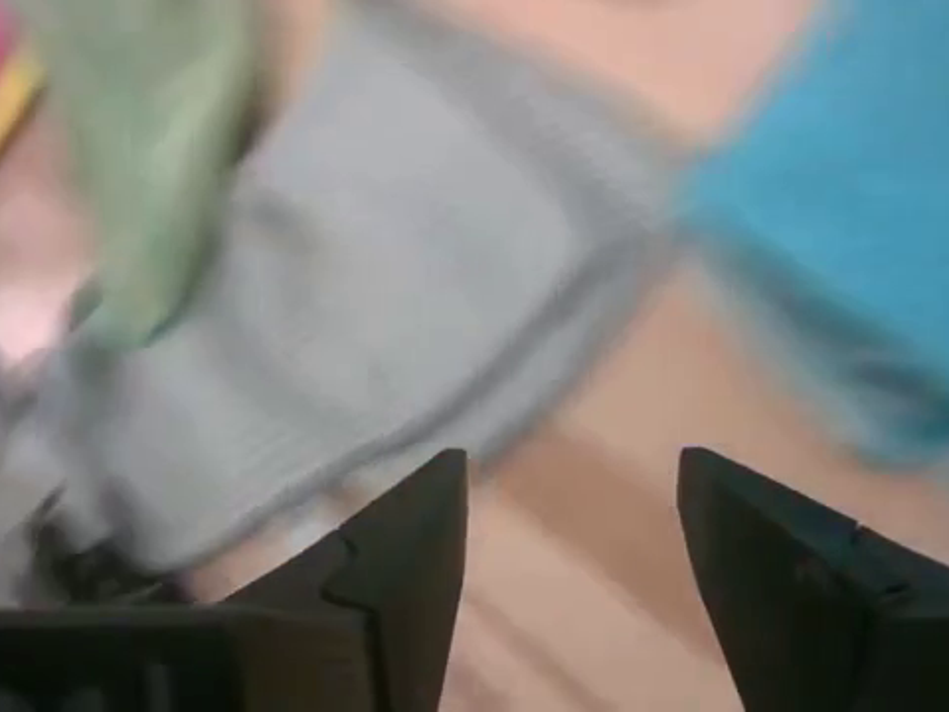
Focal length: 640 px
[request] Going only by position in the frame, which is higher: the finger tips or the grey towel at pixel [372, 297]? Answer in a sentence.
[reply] In the frame, the grey towel at pixel [372, 297] appears higher than the finger tips.
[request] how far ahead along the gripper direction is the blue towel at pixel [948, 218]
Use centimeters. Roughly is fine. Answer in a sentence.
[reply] The forward distance from the fingertips along the tool axis to the blue towel at pixel [948, 218] is 7 centimeters.
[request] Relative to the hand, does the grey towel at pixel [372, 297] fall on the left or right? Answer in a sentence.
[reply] For alignment with the grey towel at pixel [372, 297], the direction of travel is left.
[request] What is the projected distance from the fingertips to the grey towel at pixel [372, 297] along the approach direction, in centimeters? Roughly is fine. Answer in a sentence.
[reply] Depth-wise, along the approach, the grey towel at pixel [372, 297] lies in front of the fingers by 16 centimeters.
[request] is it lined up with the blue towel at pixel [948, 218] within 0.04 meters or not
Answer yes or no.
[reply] no
